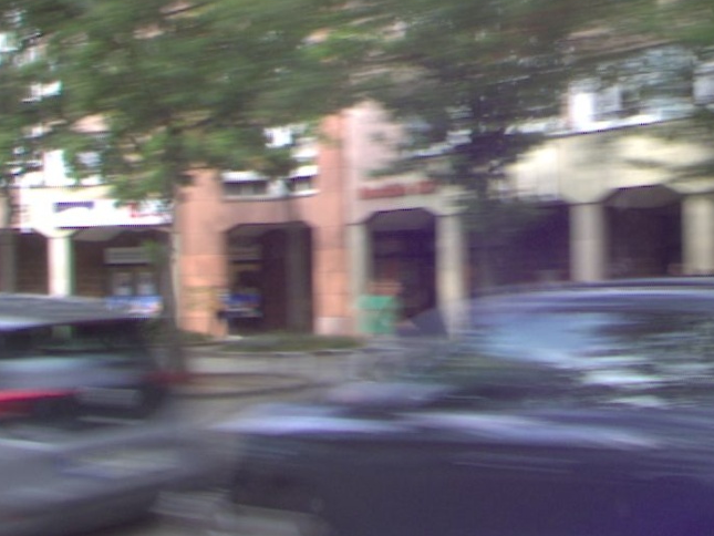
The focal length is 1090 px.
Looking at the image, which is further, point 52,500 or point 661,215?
point 661,215

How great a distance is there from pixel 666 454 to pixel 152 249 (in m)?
27.8

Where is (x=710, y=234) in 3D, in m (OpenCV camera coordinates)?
(7.26, -0.68, 21.55)

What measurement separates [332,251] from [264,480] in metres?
26.0

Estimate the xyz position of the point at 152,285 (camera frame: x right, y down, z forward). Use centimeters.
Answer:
(-666, 56, 3791)

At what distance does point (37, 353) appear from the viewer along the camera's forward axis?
695 cm

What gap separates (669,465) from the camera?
3.93 m

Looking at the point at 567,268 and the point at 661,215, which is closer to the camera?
the point at 661,215

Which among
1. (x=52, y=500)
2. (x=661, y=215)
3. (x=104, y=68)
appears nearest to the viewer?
(x=52, y=500)

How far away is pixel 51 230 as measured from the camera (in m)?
36.1

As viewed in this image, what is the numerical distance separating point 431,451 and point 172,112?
12.7 m

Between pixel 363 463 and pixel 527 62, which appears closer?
pixel 363 463

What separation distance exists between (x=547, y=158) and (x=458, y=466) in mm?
21104

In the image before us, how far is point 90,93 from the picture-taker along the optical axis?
20629 millimetres

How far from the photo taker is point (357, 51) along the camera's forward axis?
10.4m

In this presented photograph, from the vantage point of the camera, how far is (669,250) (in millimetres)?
25829

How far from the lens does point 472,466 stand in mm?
4423

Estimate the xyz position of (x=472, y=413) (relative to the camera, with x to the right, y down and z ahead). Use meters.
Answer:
(0.49, 0.59, 4.53)

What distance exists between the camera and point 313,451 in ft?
16.6

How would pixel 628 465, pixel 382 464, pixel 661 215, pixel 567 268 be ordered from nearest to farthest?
pixel 628 465, pixel 382 464, pixel 661 215, pixel 567 268

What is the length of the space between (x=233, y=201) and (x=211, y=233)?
1.17 meters

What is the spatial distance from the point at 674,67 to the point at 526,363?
10222 millimetres

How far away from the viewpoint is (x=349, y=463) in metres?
4.88
